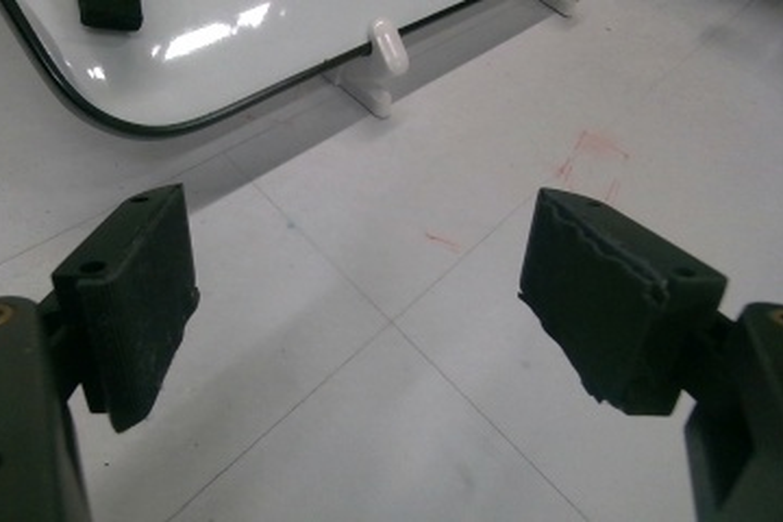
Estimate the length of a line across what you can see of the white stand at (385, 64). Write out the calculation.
True span ≈ 3.2 cm
Opposite edges: (354, 97), (404, 45)
Apparent span = sqrt((404 - 354)^2 + (97 - 45)^2) = 72 px
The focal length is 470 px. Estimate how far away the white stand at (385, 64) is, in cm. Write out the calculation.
Depth = focal length * true span / apparent span = 470 * 3.2 / 72 = 20.9 cm
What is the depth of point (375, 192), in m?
0.187
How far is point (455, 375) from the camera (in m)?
0.151
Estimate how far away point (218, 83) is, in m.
0.152
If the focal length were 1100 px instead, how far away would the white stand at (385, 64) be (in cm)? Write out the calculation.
Depth = focal length * true span / apparent span = 1100 * 3.2 / 72 = 48.9 cm
